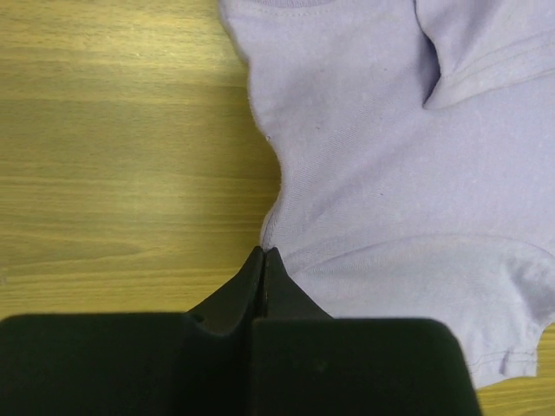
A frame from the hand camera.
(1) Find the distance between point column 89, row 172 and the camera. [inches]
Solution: About 6.9 inches.
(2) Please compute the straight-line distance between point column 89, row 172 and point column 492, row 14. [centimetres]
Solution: About 21.6 centimetres.
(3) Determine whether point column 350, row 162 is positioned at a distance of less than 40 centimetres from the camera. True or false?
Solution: True.
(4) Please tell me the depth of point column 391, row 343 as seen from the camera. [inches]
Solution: About 1.3 inches.
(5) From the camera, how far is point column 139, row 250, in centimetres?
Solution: About 19.4 centimetres.
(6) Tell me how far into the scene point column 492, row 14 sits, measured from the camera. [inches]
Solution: About 6.4 inches.
